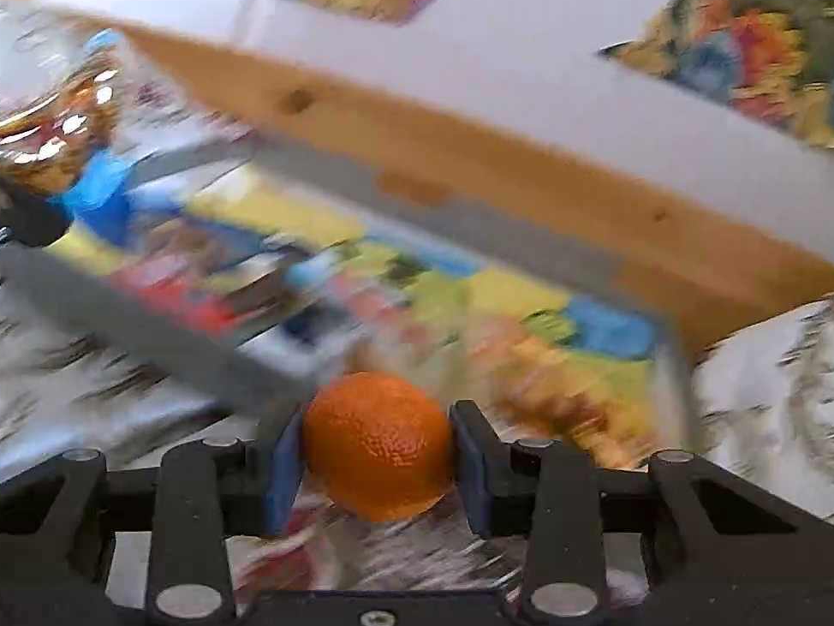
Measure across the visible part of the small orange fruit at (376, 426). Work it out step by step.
Actual size: about 3.2 cm
Opposite edges: (373, 371), (382, 521)
Size in pixels = sqrt((382 - 373)^2 + (521 - 371)^2) = 150 px
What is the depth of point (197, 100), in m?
0.501
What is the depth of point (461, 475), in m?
0.117
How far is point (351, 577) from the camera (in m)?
0.187
